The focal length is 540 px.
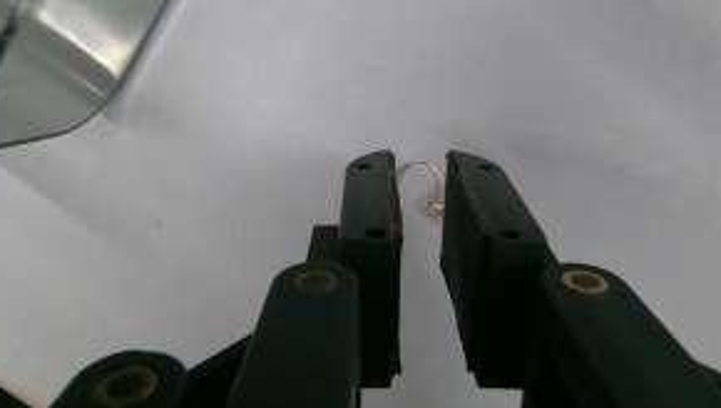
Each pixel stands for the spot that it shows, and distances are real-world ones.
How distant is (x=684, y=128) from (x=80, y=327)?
0.162 metres

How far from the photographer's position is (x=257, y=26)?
0.410 ft

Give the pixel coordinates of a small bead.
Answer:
(436, 210)

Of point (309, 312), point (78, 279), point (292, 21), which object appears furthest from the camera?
point (78, 279)

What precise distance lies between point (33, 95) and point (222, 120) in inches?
1.60

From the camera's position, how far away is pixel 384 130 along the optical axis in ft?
0.420

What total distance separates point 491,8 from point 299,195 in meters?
0.063

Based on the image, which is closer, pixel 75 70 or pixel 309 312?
pixel 309 312

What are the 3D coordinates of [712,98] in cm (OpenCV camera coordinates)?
(7.9, -2.4, 11.8)

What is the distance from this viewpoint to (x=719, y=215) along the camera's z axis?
0.408ft

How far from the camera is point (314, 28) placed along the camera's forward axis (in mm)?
124

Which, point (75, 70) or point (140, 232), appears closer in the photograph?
point (75, 70)

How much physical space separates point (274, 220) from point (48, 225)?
61mm

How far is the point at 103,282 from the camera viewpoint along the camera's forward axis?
0.480ft

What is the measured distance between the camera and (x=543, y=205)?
12.8 centimetres

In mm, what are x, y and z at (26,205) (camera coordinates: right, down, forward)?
(-88, 0, 143)

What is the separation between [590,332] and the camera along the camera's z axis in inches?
2.41

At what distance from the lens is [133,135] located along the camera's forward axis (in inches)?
5.32
